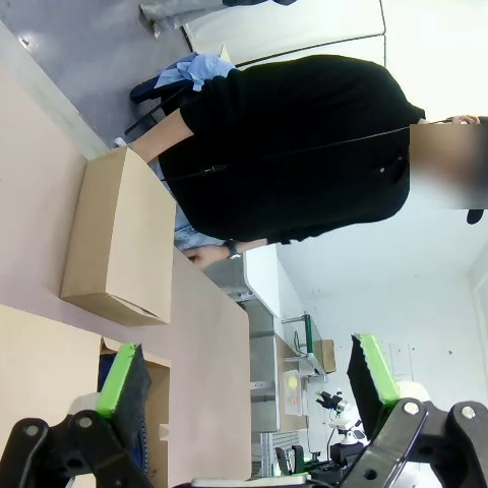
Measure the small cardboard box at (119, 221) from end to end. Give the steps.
Physical span ≈ 27.4 cm
Endpoints: (114, 321), (123, 147)
Span in the image = √((123 − 114)² + (321 − 147)²) = 174 px
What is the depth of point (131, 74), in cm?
218.9
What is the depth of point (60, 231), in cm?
49.6
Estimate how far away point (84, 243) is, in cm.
49.2
